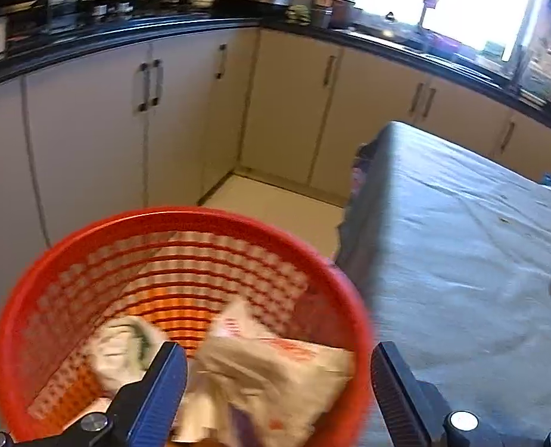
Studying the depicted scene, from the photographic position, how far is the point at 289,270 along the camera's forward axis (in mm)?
248

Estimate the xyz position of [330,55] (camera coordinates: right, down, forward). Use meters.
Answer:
(0.226, -0.700, 1.392)

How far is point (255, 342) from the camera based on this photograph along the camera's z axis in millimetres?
211

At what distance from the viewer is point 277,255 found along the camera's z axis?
25.3cm

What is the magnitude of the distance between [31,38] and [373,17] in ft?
5.713

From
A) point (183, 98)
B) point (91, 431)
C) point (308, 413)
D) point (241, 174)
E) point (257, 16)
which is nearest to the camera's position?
point (91, 431)

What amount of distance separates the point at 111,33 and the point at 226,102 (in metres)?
0.761

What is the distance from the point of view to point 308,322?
0.234 meters

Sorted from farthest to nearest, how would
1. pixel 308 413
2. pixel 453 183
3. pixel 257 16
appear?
pixel 257 16 → pixel 453 183 → pixel 308 413

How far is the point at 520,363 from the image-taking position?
19.8 centimetres

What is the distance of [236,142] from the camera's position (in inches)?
65.63

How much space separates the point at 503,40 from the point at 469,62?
0.890 feet

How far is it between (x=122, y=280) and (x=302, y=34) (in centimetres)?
142.6

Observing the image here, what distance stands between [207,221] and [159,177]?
91.3 centimetres

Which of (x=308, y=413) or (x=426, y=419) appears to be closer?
(x=426, y=419)

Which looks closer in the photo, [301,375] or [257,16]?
[301,375]

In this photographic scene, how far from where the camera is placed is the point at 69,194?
70.9cm

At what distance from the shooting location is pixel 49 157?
0.613m

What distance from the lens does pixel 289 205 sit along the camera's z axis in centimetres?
167.9

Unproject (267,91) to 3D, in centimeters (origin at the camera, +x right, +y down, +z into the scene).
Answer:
(-3.5, -58.7, 155.4)

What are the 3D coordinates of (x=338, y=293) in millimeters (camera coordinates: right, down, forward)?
(38, 42, 217)

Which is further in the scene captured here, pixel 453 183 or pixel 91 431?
pixel 453 183

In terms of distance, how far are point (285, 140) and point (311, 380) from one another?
1.541 m
